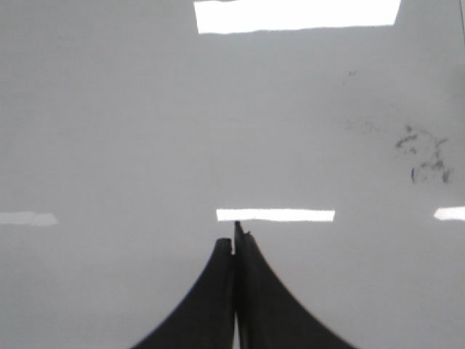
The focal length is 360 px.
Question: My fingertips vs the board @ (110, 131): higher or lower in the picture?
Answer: lower

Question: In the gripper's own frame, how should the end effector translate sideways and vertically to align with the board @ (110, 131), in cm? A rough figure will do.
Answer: 13 centimeters left, 3 centimeters down

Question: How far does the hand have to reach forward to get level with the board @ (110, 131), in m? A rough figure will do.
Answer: 0.27 meters

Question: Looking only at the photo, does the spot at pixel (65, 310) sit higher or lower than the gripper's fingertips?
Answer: lower

